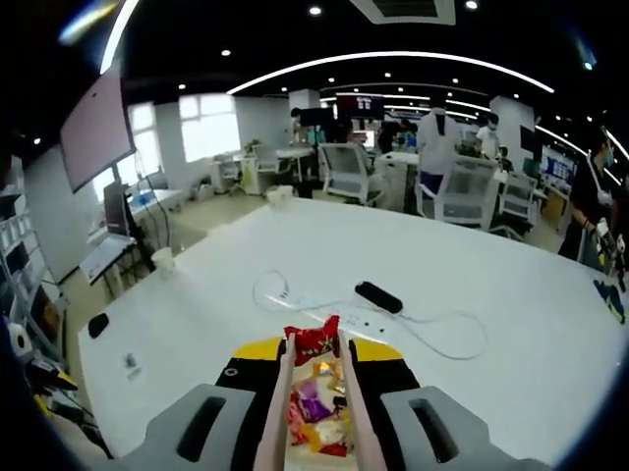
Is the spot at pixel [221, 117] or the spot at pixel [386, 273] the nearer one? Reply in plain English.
The spot at pixel [386, 273] is closer.
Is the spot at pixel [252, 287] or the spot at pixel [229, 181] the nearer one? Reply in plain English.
The spot at pixel [252, 287] is closer.
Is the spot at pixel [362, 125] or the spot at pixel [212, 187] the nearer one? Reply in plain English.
The spot at pixel [362, 125] is closer.
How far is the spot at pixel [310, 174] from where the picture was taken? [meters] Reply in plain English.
The spot at pixel [310, 174] sits about 4.09 m away.
